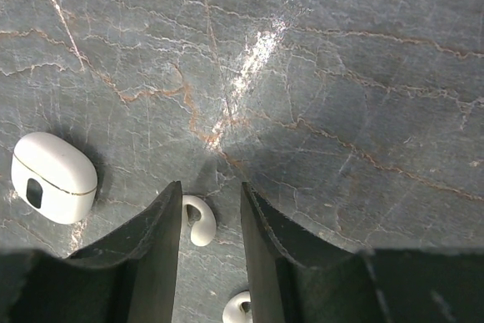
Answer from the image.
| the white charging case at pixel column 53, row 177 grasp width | 0.05 meters |
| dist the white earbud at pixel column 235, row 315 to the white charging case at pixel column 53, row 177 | 0.12 meters |
